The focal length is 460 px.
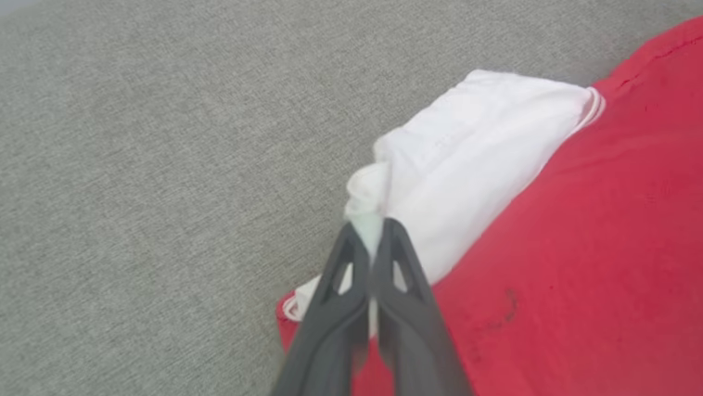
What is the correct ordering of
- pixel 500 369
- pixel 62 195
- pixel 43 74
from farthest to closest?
pixel 43 74, pixel 62 195, pixel 500 369

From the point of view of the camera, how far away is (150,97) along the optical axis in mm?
249

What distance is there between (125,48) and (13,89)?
61 millimetres

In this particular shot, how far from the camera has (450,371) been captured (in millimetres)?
66

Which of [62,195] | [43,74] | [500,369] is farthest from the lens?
[43,74]

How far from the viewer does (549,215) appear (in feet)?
0.734

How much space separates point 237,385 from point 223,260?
5.4cm

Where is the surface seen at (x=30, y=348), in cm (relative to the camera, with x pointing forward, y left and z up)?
(19.3, 13.1, -6.2)

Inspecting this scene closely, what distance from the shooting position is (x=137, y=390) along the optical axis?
0.615ft

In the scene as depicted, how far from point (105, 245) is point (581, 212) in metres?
0.230

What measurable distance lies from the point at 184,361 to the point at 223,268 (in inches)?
1.63

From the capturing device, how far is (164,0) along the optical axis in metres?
0.286

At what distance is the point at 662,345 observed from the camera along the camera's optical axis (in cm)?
20.0

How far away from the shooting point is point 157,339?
196 mm

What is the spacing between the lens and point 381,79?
0.257m

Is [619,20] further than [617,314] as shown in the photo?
Yes

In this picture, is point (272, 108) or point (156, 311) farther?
point (272, 108)

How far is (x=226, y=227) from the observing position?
0.217 metres

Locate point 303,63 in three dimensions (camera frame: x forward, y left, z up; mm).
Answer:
(260, 26, 77)

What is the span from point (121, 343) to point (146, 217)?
0.186 feet

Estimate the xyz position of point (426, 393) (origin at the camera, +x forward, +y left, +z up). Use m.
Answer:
(0.064, -0.011, -0.028)

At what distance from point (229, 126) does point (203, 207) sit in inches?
1.82

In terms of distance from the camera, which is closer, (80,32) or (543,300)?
(543,300)
